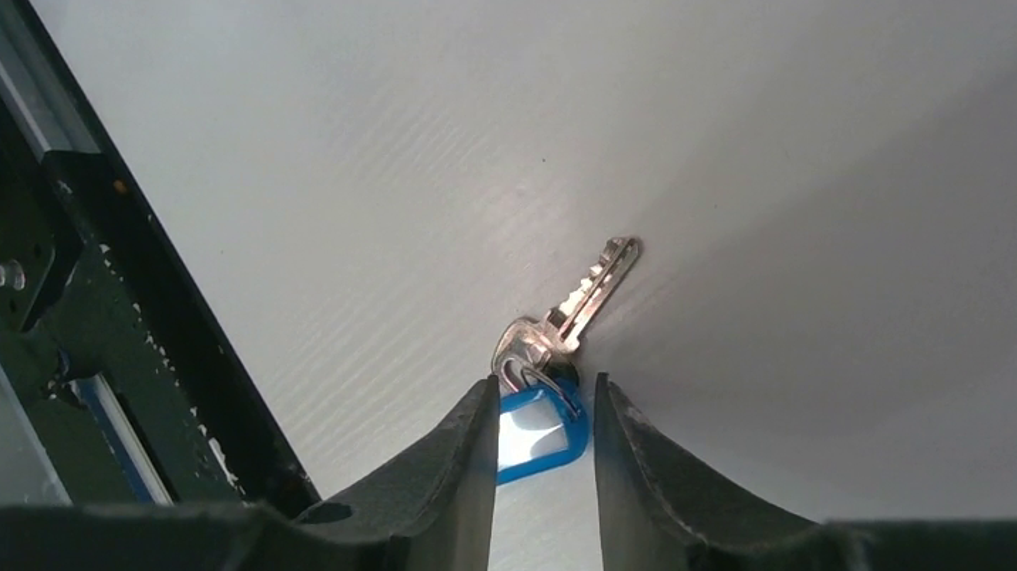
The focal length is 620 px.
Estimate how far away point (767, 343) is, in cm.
13.3
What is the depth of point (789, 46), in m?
0.121
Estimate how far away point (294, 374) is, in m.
0.207
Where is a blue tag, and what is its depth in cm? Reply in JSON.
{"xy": [544, 421], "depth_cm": 15.7}
